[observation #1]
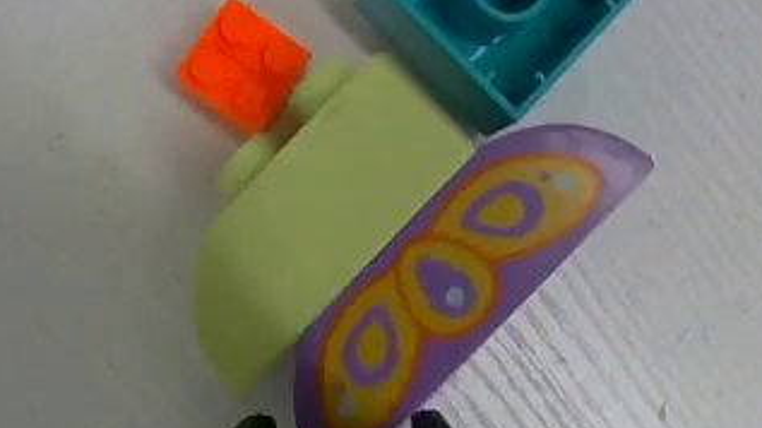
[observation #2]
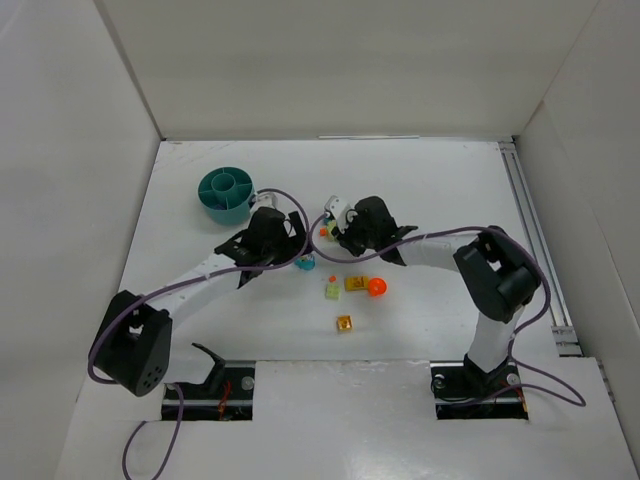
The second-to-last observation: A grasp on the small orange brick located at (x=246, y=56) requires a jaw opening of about 1.6 cm.
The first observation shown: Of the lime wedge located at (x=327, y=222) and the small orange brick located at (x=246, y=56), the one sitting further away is the small orange brick.
